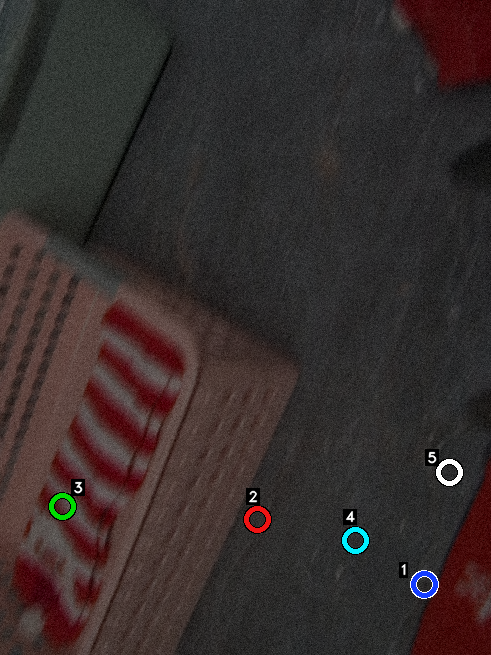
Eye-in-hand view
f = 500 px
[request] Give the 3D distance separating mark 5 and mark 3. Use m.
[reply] 0.259
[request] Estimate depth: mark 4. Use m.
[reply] 0.247
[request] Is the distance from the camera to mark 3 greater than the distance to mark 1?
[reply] Yes.
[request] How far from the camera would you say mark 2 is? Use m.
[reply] 0.285
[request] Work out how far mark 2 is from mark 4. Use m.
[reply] 0.057
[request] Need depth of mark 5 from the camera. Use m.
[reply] 0.223
